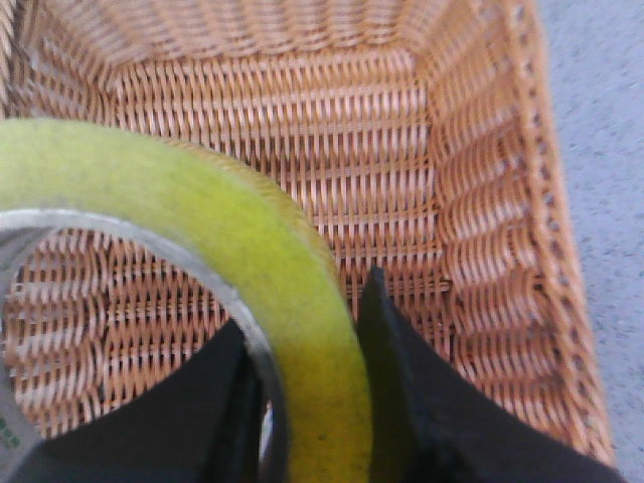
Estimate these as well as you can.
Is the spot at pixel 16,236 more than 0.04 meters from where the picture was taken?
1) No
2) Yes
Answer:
2)
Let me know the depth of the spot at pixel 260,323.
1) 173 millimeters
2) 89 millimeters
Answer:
2)
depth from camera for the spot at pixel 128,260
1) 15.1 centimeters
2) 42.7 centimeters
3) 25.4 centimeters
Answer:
3)
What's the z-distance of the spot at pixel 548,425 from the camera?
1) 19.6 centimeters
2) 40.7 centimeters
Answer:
1)
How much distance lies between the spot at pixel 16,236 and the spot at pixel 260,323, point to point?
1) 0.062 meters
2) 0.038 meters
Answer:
1)
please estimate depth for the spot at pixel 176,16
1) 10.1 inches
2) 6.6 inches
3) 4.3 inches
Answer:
1)
